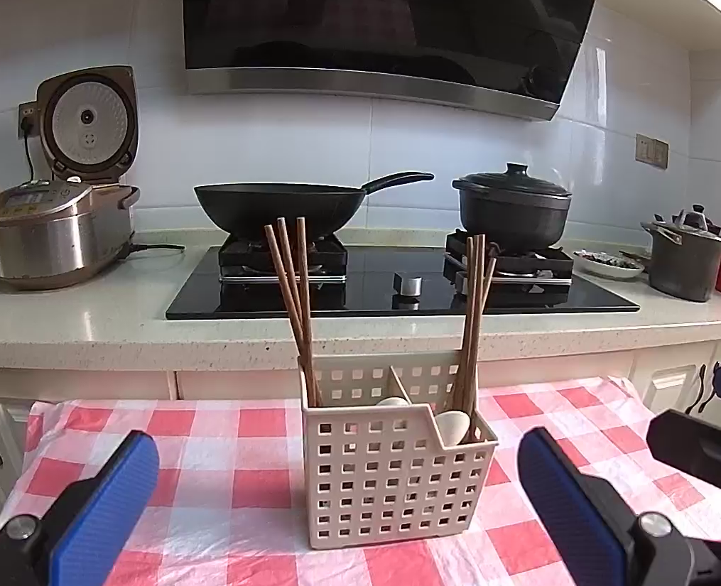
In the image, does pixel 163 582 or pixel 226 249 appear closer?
pixel 163 582

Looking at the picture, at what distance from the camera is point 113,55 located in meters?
0.844

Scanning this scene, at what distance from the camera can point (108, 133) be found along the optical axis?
0.826 metres

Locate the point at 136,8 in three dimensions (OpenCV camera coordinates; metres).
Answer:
(-0.543, -0.717, 0.817)

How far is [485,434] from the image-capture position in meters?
0.324

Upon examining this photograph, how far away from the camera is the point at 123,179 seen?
3.112 feet

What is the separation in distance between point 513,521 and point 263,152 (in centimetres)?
93.2

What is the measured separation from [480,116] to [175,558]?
1148mm

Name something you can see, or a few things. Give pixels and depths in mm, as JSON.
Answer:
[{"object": "lidded pot", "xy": [515, 207], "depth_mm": 758}, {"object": "grey pot", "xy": [685, 264], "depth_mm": 792}, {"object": "wok", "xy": [280, 204], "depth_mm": 656}, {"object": "black hob", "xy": [398, 285], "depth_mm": 655}, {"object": "counter", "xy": [57, 321], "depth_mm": 513}, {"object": "white perforated basket", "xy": [396, 481], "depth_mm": 307}]

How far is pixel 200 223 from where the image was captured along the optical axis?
102.3cm

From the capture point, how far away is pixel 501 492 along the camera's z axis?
39.6cm

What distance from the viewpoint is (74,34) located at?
2.617 feet

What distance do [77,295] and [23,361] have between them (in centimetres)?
19.5

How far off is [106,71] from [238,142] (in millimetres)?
368

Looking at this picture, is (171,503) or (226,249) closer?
(171,503)

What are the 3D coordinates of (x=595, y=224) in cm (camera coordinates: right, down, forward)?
(74.9, -22.4, 124.5)

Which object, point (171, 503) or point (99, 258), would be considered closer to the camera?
point (171, 503)

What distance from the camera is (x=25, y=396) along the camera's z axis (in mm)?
478
